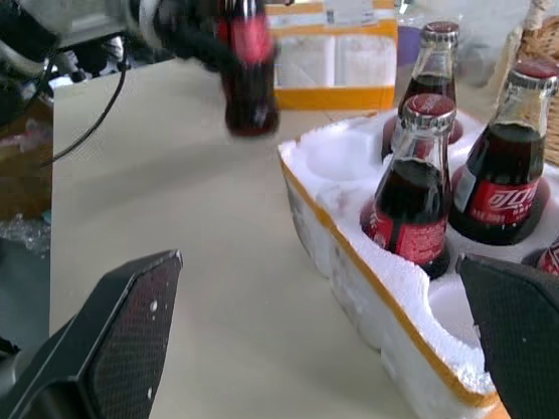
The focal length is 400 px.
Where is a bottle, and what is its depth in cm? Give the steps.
Position in the image: (497, 185)
Edges: (481, 242), (525, 61)
Apparent size = sqrt((525 - 481)^2 + (242 - 61)^2) = 186 px
Actual size ≈ 11.7 cm
Distance from the camera = focal length * actual size / apparent size = 400 * 11.7 / 186 = 25.2 cm
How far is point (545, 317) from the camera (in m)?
0.069
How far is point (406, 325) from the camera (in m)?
0.220
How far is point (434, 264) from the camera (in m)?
0.262
